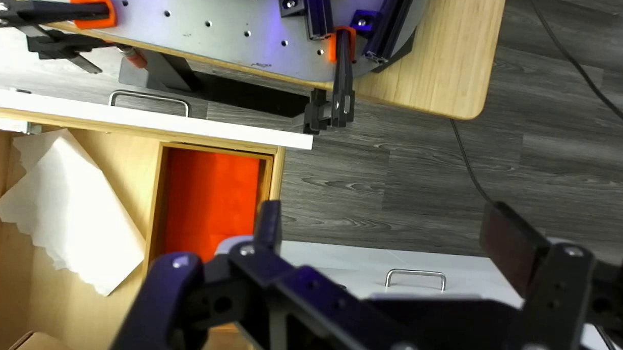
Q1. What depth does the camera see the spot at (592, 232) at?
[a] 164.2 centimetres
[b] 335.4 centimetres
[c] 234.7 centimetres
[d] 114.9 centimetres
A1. [a]

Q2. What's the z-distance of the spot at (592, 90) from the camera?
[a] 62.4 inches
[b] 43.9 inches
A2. [a]

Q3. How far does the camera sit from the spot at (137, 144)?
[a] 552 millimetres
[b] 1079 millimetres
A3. [a]

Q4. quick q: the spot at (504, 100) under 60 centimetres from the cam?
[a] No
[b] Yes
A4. [a]

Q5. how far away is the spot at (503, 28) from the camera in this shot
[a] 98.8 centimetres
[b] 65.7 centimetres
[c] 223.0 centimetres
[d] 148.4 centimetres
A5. [d]

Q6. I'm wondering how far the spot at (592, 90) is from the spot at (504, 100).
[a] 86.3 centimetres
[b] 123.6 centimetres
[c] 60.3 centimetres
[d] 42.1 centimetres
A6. [d]

